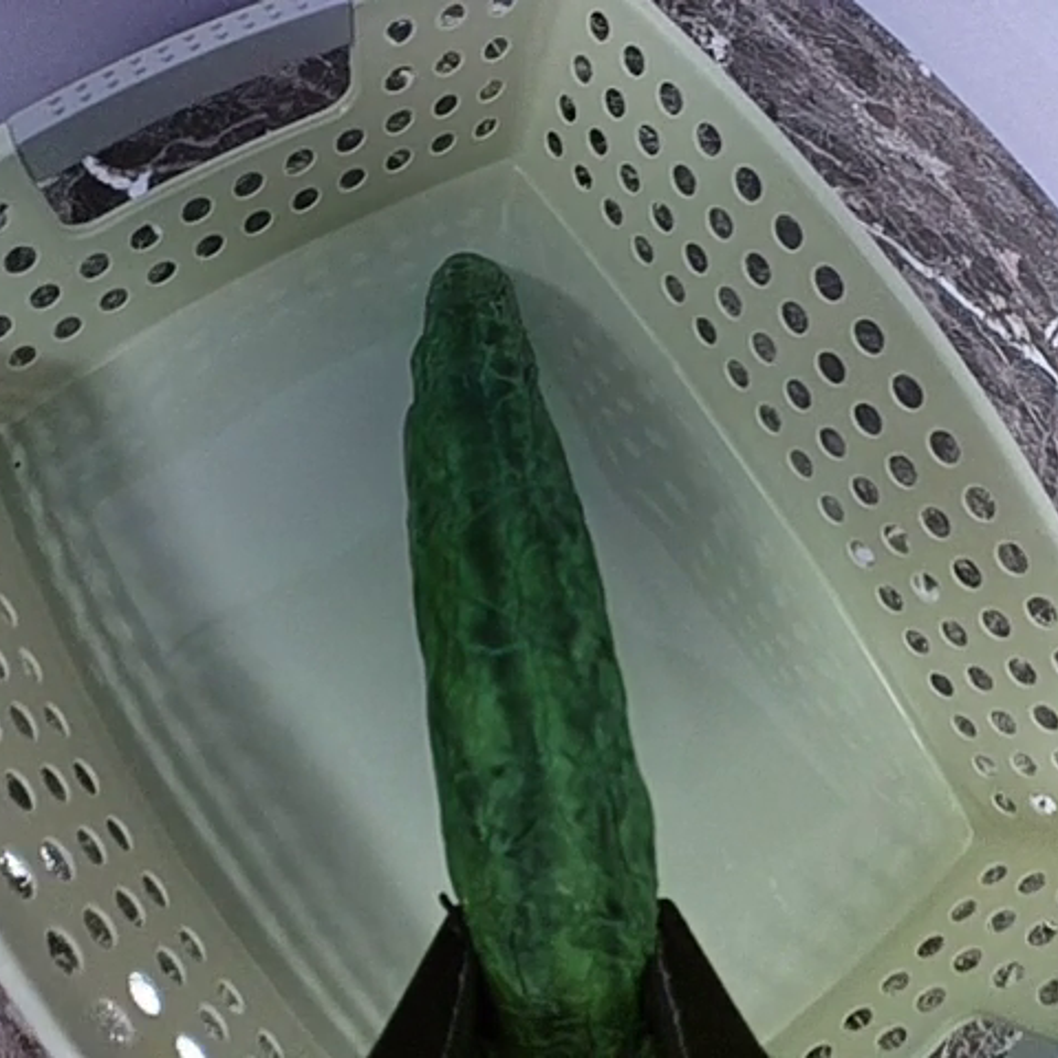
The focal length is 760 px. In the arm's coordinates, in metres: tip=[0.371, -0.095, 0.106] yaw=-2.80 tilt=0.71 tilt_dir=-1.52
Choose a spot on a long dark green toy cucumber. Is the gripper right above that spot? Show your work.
Long dark green toy cucumber: at (558, 957)
Going straight down, the gripper lands at: (565, 932)
Error right in the image: about -0.006 m
Error up in the image: about 0.002 m
Image right, in the arm's axes = (cos(yaw), sin(yaw)) = (cos(-2.80), sin(-2.80)) = (-0.942, -0.335)
Image up, in the arm's axes = (-sin(yaw), cos(yaw)) = (0.335, -0.942)
Move = error right * image right + error up * image up = -0.006 * (-0.942, -0.335) + 0.002 * (0.335, -0.942) = (0.006, 0.000) m
New position = tip + move = (0.371, -0.095) + (0.006, 0.000) = (0.377, -0.095) m
Length of the move = sqrt(0.006^2 + 0.000^2) = 0.006 m
Lined up (within 0.02 m)? 0.006 < 0.02, so yes
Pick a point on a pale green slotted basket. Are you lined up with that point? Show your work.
Pale green slotted basket: at (142, 688)
Going straight down, the gripper lands at: (565, 932)
Error right in the image: about -0.085 m
Error up in the image: about 0.035 m
Image right, in the arm's axes = (cos(yaw), sin(yaw)) = (cos(-2.80), sin(-2.80)) = (-0.942, -0.335)
Image up, in the arm's axes = (-sin(yaw), cos(yaw)) = (0.335, -0.942)
Move = error right * image right + error up * image up = -0.085 * (-0.942, -0.335) + 0.035 * (0.335, -0.942) = (0.092, -0.004) m
New position = tip + move = (0.371, -0.095) + (0.092, -0.004) = (0.463, -0.099) m
Length of the move = sqrt(0.092^2 + (-0.004)^2) = 0.092 m
Lined up (within 0.02 m)? 0.092 >= 0.02, so no
